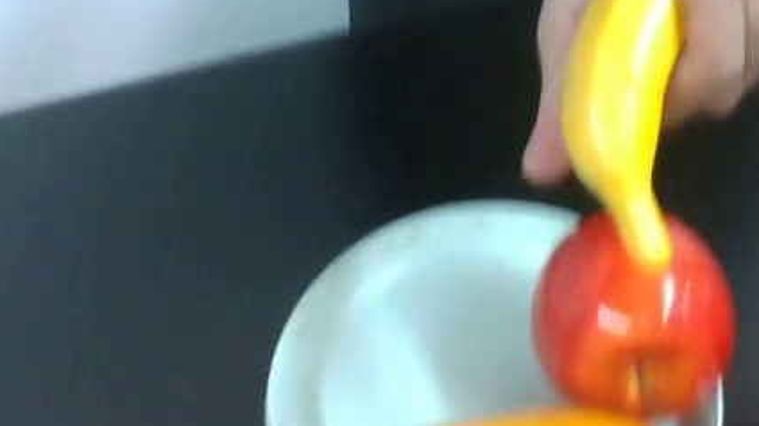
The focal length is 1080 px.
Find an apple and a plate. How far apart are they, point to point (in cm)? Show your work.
Apple: pixel (632, 339), depth ≈ 41.2 cm
Plate: pixel (405, 340), depth ≈ 48.5 cm
Offset across the image ≈ 9.3 cm
Depth offset = 48.5 - 41.2 = 7.3 cm
Distance = sqrt(offset across the image^2 + depth offset^2) = sqrt(9.3^2 + 7.3^2) = 11.8 cm
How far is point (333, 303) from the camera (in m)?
0.492
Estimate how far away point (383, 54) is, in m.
0.651
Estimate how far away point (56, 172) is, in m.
0.580
